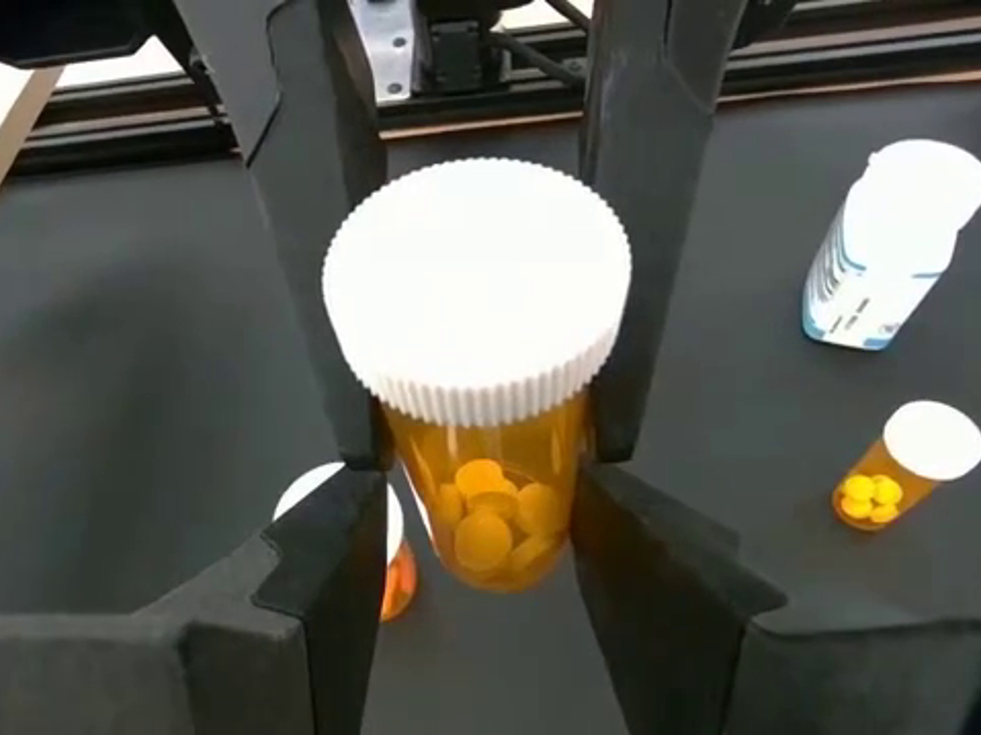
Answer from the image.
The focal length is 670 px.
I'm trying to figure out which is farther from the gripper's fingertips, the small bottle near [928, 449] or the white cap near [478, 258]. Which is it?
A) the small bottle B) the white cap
A
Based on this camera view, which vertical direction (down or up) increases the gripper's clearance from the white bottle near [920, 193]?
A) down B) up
A
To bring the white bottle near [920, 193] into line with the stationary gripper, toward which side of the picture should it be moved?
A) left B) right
A
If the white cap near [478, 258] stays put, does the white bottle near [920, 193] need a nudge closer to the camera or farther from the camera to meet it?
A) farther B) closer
B
